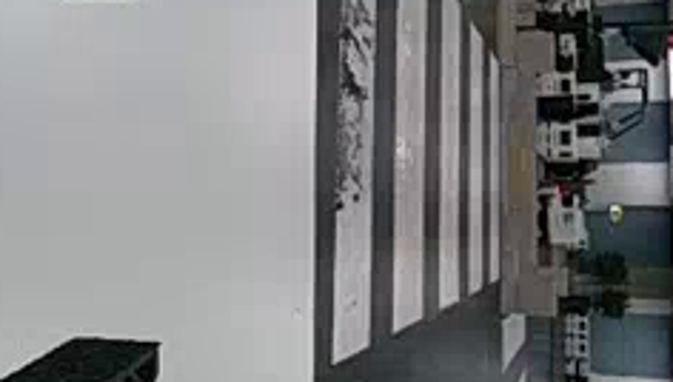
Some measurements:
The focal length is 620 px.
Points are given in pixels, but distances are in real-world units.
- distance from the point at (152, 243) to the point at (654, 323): 14.8 meters.
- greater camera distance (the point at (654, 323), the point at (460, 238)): The point at (654, 323).
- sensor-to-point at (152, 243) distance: 0.4 meters.
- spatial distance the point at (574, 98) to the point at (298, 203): 9.1 meters.
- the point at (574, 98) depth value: 8.9 meters.
